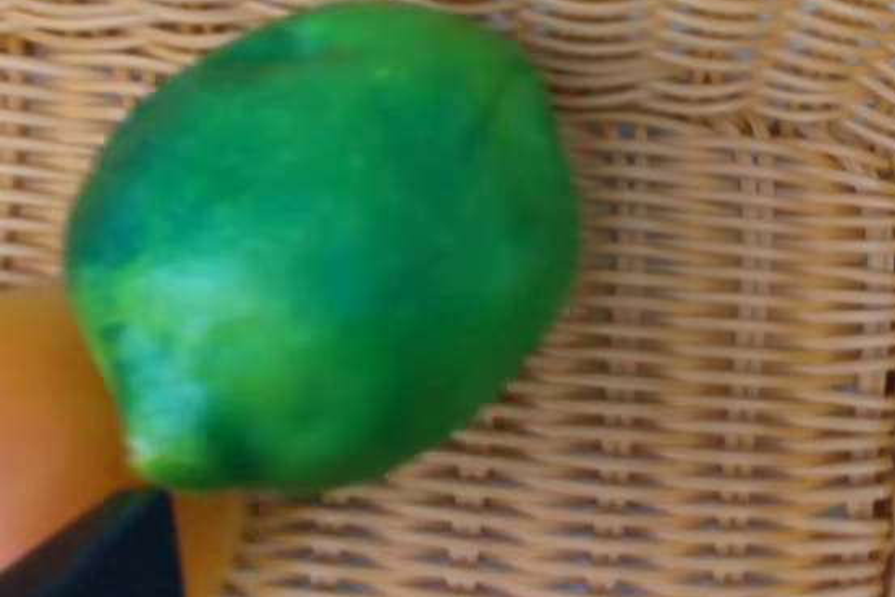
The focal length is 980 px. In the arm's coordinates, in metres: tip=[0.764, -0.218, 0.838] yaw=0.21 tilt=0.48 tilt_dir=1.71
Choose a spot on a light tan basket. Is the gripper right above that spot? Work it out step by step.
Light tan basket: pixel (746, 371)
Where the gripper would land: (502, 451)
Error right in the picture ≈ 0.053 m
Error up in the picture ≈ 0.017 m
Picture right, in the arm's axes = (cos(yaw), sin(yaw)) = (cos(0.21), sin(0.21)) = (0.978, 0.208)
Picture up, in the arm's axes = (-sin(yaw), cos(yaw)) = (-0.208, 0.978)
Move = error right × picture right + error up × picture up = 0.053 × (0.978, 0.208) + 0.017 × (-0.208, 0.978) = (0.048, 0.028) m
Goal = tip + move = (0.764, -0.218) + (0.048, 0.028) = (0.812, -0.190) m
Length of the move = √(0.048² + 0.028²) = 0.056 m
Lined up (within 0.02 m)? 0.056 ≥ 0.02, so no
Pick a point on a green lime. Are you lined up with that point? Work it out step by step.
Green lime: pixel (324, 240)
Where the gripper would land: (502, 451)
Error right in the picture ≈ -0.028 m
Error up in the picture ≈ 0.036 m
Picture right, in the arm's axes = (cos(yaw), sin(yaw)) = (cos(0.21), sin(0.21)) = (0.978, 0.208)
Picture up, in the arm's axes = (-sin(yaw), cos(yaw)) = (-0.208, 0.978)
Move = error right × picture right + error up × picture up = -0.028 × (0.978, 0.208) + 0.036 × (-0.208, 0.978) = (-0.035, 0.029) m
Goal = tip + move = (0.764, -0.218) + (-0.035, 0.029) = (0.729, -0.189) m
Length of the move = √((-0.035)² + 0.029²) = 0.045 m
Lined up (within 0.02 m)? 0.045 ≥ 0.02, so no
